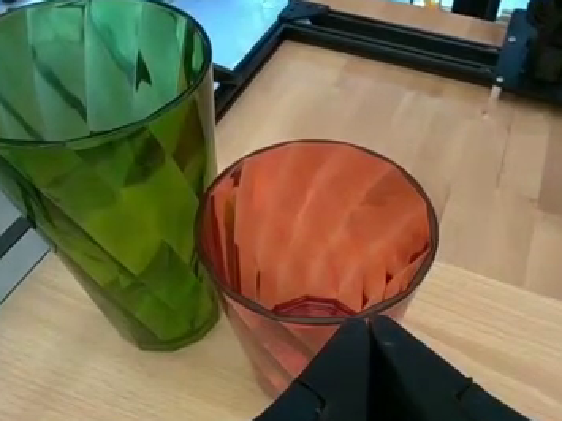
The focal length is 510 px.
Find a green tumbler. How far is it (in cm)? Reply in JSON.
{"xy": [70, 89], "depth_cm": 21.4}
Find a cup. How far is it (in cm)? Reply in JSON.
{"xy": [317, 235], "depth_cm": 23.9}
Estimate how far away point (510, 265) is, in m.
0.51
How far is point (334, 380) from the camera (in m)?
0.07
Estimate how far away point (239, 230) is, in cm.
21.8
